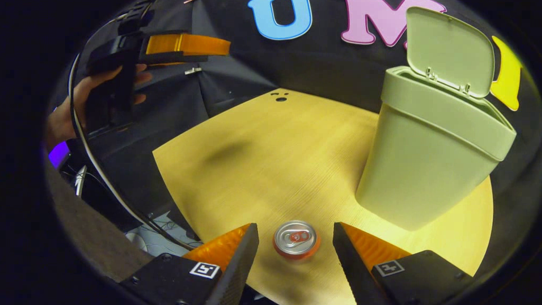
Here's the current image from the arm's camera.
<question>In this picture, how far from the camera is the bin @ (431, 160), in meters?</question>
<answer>0.139 m</answer>
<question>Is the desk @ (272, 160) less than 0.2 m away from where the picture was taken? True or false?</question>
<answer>False</answer>
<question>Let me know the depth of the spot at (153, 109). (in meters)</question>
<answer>0.718 m</answer>
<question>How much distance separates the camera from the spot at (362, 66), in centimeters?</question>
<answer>45.5 cm</answer>
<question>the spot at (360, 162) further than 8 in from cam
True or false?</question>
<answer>True</answer>
